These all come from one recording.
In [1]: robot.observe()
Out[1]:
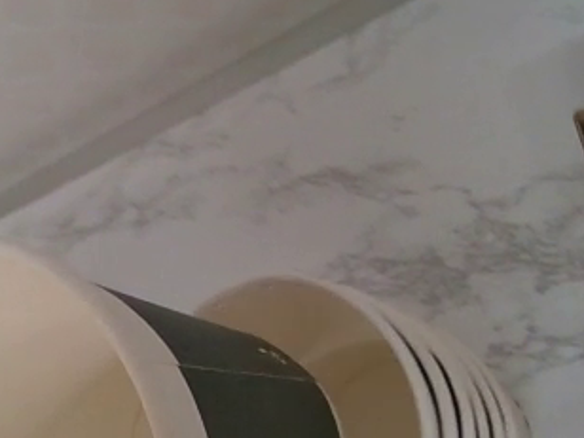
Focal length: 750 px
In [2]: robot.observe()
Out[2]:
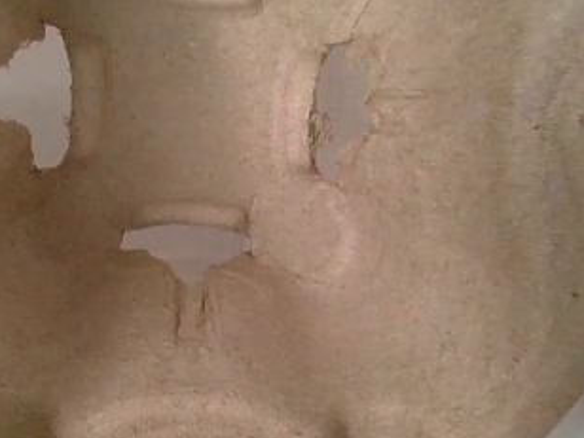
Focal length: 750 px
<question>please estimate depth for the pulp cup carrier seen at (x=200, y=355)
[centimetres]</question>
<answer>9.8 centimetres</answer>
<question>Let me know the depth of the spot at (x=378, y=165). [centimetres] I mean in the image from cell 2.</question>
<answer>11.3 centimetres</answer>
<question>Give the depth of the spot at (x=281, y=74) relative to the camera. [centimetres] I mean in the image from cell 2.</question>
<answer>11.8 centimetres</answer>
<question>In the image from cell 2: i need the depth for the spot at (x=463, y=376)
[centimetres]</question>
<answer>10.0 centimetres</answer>
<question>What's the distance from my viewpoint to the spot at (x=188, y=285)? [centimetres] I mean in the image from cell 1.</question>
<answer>44.9 centimetres</answer>
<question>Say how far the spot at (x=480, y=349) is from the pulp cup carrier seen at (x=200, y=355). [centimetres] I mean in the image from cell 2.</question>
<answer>3.6 centimetres</answer>
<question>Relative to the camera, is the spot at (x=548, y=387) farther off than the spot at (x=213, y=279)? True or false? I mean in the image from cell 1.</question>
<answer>False</answer>
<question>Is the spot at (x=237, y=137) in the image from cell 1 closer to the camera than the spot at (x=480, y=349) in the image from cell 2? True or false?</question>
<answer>False</answer>
